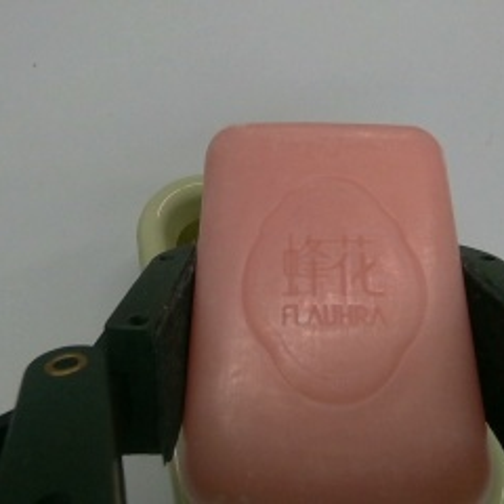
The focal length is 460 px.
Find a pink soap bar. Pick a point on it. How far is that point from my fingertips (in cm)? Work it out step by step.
Where the fingertips would meet: pixel (312, 282), depth ≈ 11.4 cm
Pink soap bar: pixel (337, 410), depth ≈ 7.2 cm
Ahead = object depth - fingertip depth = 7.2 - 11.4 = -4.2 cm
Right of the fingertips ≈ 0.0 cm
Down from the fingertips ≈ 1.8 cm
Straight-line distance = √(ahead² + right² + down²) = √((-4.2)² + 0.0² + 1.8²) = 4.6 cm
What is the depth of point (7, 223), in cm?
17.4
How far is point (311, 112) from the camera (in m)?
0.205
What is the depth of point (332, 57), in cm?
22.1
